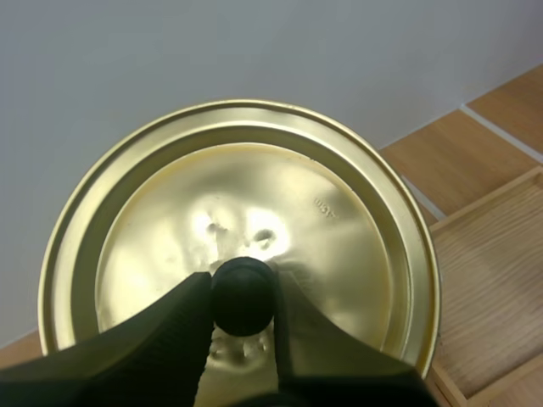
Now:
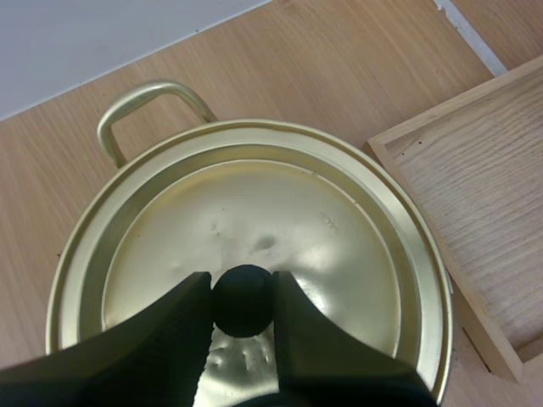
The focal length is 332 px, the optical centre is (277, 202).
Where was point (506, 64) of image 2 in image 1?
[445, 214]
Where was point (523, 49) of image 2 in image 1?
[455, 205]
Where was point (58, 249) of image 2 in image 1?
hidden
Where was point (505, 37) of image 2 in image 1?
[443, 198]
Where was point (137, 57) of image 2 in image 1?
hidden
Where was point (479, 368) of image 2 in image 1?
out of view
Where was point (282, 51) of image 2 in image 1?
hidden
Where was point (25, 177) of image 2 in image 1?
hidden
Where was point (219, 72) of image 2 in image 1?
hidden
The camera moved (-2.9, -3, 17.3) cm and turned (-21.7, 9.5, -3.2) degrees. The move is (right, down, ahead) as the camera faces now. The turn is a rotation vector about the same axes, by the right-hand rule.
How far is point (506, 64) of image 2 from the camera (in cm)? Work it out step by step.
Match in image 1: (445, 214)
Lens distortion: small
With the camera's turn undone = (445, 214) rotated by (21.7, -9.5, 3.2) degrees = (390, 95)
Disparity in x = 390 - 506 = -116 px
Pixels from centre = 390 - 277 = 113 px
Depth = (focal length × move right - pixels from centre × move ahead) / disparity = (332 × (-2.9) - 113 × 17.3) / (-116) = (-962.8 - 1954.9) / (-116) = -2917.7 / (-116) = 25.2 cm
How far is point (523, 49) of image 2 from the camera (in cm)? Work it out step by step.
Match in image 1: (455, 205)
Lens distortion: small
With the camera's turn undone = (455, 205) rotated by (21.7, -9.5, 3.2) degrees = (401, 87)
Disparity in x = 401 - 523 = -122 px
Pixels from centre = 401 - 277 = 124 px
Depth = (focal length × move right - pixels from centre × move ahead) / disparity = (332 × (-2.9) - 124 × 17.3) / (-122) = (-962.8 - 2145.2) / (-122) = -3108 / (-122) = 25.5 cm
